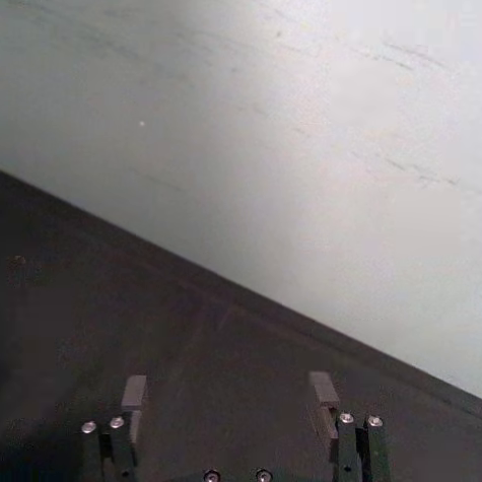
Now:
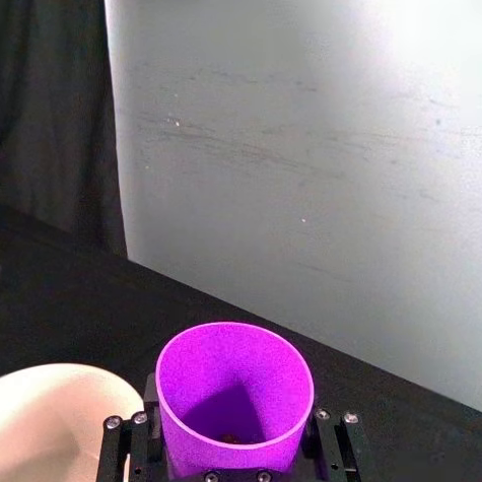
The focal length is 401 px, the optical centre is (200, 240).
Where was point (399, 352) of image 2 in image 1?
[218, 265]
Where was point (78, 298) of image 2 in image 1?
out of view
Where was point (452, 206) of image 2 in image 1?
[279, 124]
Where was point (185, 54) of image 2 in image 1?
out of view
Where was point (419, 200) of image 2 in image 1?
[252, 114]
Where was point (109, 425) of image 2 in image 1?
on the gripper
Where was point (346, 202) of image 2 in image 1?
[185, 108]
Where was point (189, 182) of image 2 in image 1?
[15, 61]
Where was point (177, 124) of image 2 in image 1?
out of view
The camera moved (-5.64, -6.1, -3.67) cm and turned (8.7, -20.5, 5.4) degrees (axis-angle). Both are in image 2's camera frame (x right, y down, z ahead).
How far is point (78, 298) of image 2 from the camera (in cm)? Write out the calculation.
Match in image 1: out of view, so can't triangulate
Depth by eye ≈ 52.9 cm
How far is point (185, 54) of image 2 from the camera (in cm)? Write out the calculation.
Match in image 1: out of view, so can't triangulate
Depth by eye ≈ 81.0 cm
